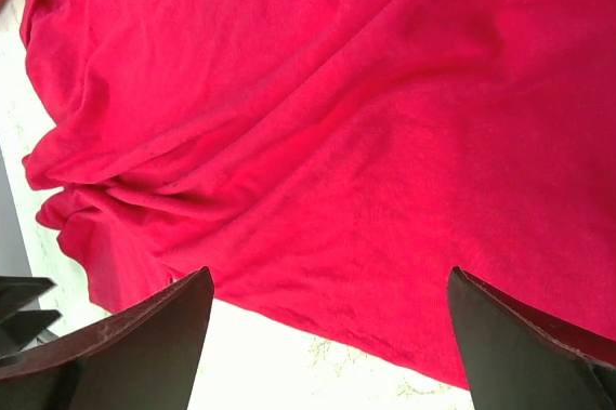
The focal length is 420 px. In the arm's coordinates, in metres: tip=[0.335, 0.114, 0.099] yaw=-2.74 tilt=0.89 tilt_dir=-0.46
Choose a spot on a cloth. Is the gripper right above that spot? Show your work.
Cloth: pixel (329, 134)
Going straight down, the gripper lands at: (437, 232)
Gap right in the image: about -0.066 m
Gap up in the image: about 0.047 m
Image right, in the arm's axes = (cos(yaw), sin(yaw)) = (cos(-2.74), sin(-2.74)) = (-0.920, -0.391)
Image up, in the arm's axes = (-sin(yaw), cos(yaw)) = (0.391, -0.920)
Move = gap right * image right + gap up * image up = -0.066 * (-0.920, -0.391) + 0.047 * (0.391, -0.920) = (0.079, -0.017) m
New position = tip + move = (0.335, 0.114) + (0.079, -0.017) = (0.414, 0.097) m
Length of the move = sqrt(0.079^2 + (-0.017)^2) = 0.081 m
Lined up (within 0.02 m)? 0.081 >= 0.02, so no
